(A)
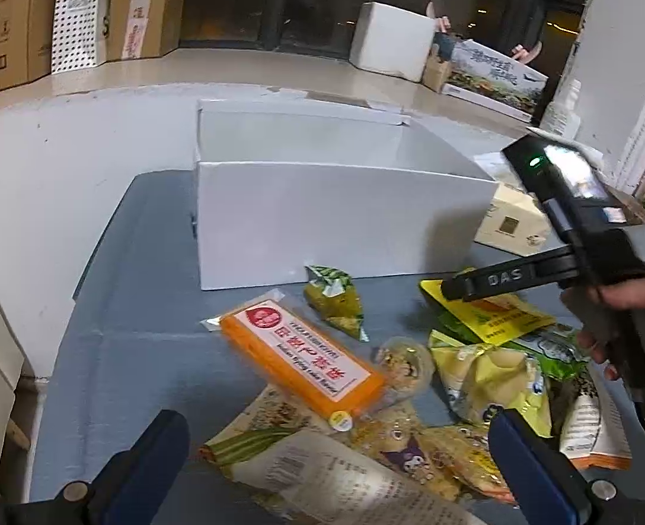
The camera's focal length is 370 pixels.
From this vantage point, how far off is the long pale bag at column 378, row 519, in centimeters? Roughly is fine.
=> 13 cm.
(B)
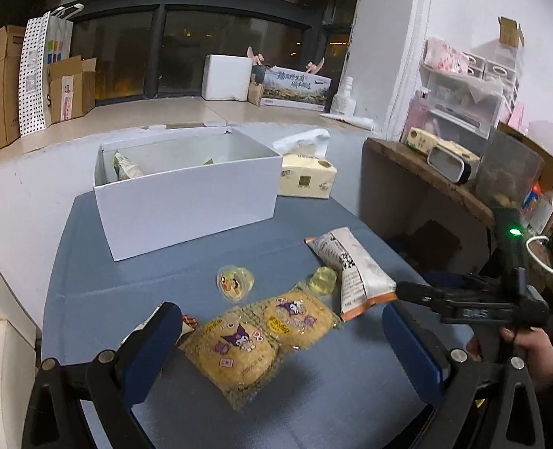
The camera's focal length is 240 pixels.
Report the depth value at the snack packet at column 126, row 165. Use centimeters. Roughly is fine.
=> 36 cm.
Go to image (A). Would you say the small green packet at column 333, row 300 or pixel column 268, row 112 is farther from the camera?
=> Pixel column 268, row 112.
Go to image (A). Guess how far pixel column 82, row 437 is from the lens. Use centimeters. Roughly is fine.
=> 18 cm.
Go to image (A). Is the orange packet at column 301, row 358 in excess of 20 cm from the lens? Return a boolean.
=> True
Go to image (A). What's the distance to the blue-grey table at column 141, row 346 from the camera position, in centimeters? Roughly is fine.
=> 25 cm.
